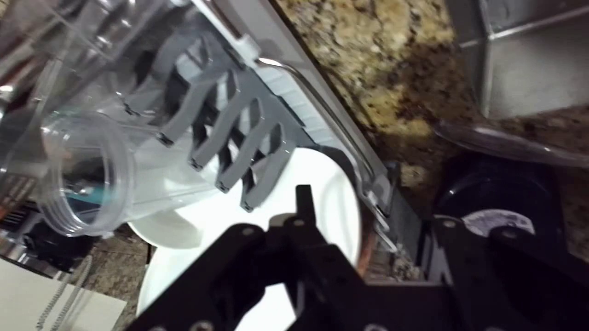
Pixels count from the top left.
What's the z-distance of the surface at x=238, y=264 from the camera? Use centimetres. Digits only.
10.1
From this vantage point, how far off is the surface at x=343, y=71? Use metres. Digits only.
0.321
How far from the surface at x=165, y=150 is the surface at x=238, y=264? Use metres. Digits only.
0.246
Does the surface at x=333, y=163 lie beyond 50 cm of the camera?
no
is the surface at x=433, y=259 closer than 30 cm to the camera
yes
